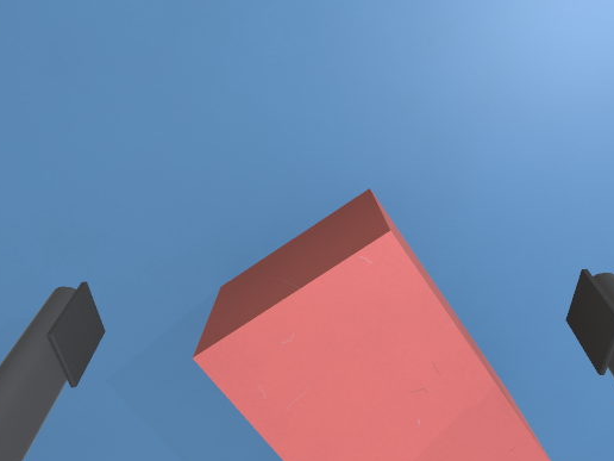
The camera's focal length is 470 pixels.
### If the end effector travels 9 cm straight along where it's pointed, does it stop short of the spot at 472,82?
Nope

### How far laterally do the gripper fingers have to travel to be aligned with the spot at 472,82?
Right by 3 cm

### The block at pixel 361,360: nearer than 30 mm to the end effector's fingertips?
Yep

